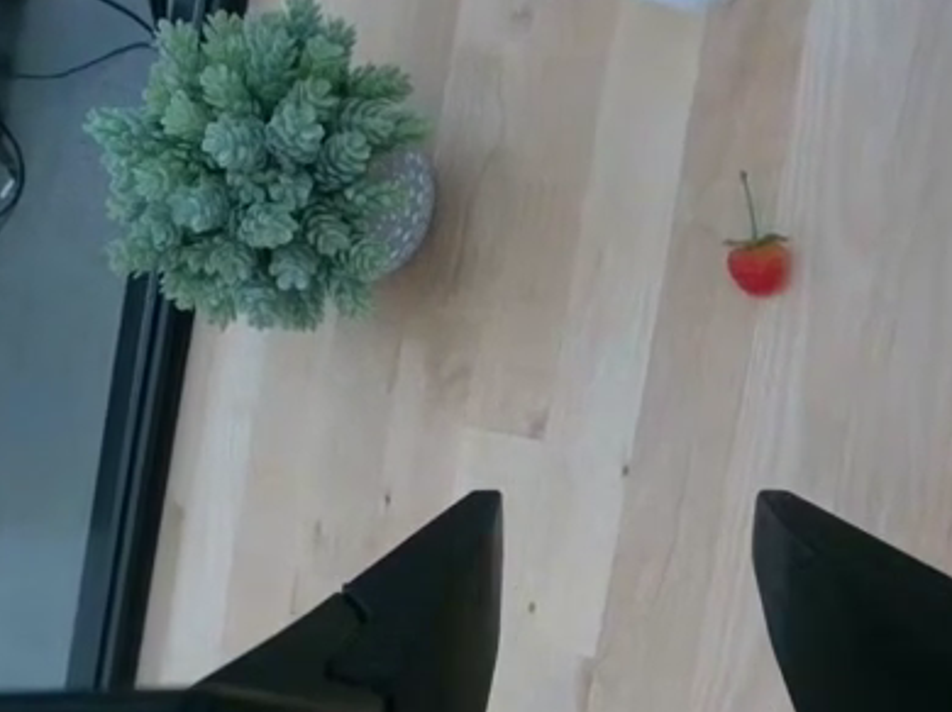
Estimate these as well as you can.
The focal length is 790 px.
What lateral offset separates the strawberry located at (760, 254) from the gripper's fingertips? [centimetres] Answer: right 7.6 cm
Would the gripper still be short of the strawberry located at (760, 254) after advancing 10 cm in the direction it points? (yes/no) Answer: yes
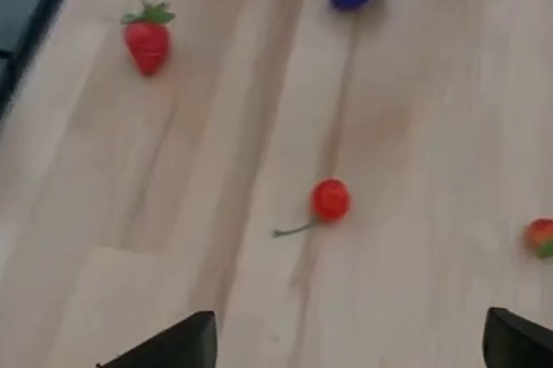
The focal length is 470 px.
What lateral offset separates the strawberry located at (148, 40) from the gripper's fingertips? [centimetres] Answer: left 11.9 cm
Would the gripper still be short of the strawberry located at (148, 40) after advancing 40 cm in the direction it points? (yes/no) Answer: no
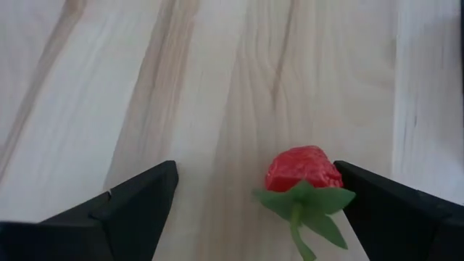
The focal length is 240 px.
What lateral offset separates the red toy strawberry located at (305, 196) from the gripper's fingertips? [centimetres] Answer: right 1.6 cm
